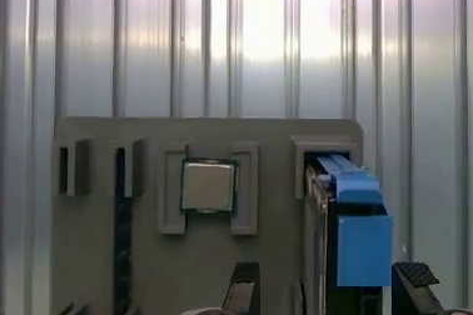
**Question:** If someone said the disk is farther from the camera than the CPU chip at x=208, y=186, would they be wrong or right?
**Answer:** wrong

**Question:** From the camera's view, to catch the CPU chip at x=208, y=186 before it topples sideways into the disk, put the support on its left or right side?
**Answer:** right

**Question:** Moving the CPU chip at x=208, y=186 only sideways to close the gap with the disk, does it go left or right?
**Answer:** right

